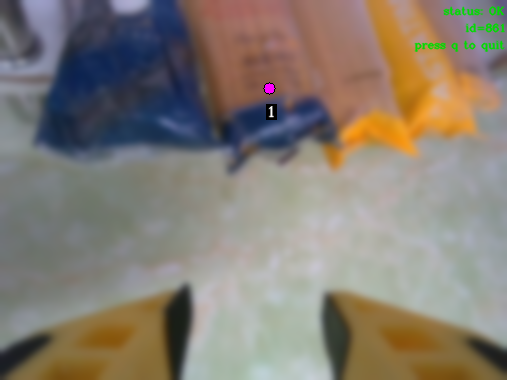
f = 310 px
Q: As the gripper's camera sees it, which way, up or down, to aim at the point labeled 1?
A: up
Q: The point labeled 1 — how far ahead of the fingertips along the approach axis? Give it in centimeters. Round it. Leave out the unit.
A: 11
